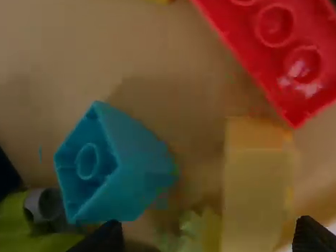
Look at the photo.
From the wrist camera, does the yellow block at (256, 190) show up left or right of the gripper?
right
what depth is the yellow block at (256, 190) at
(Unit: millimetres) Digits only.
89
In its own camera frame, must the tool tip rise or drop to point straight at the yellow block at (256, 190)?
up
